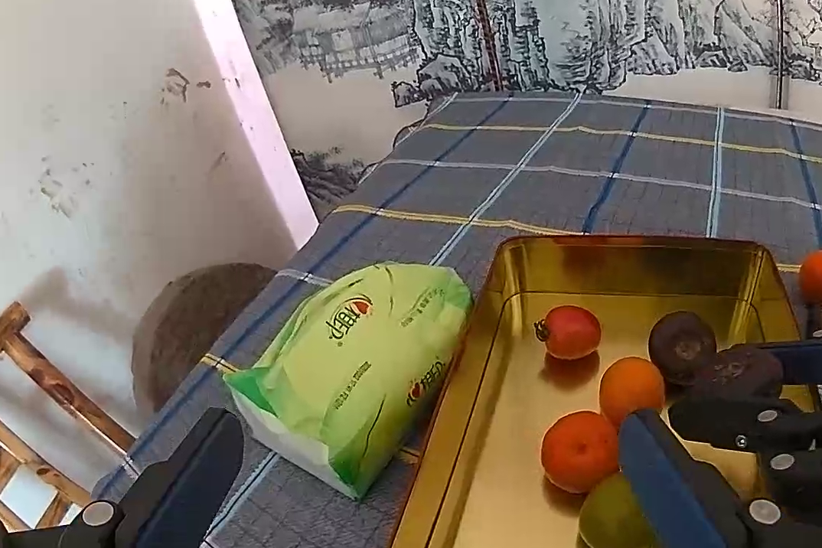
If a sonar at the camera pinged, whose echo would come back first, the green fruit @ (614, 527) or the red fruit @ (571, 334)?
=> The green fruit
With focus locked on the green fruit @ (614, 527), does the red fruit @ (571, 334) sit behind the focus or in front of the focus?
=> Behind the focus
If the frame stays fixed, which way must the picture move to put the dark brown fruit @ (741, 372) in the centre, right or left?
=> Left
To drag the green fruit @ (614, 527) away from the centre of the photo, which way should it be pulled, left or right?
=> Right
To bring the dark brown fruit @ (741, 372) horizontally closer to the green fruit @ (614, 527), is moving it rightward in the image the wrong way?
=> Yes
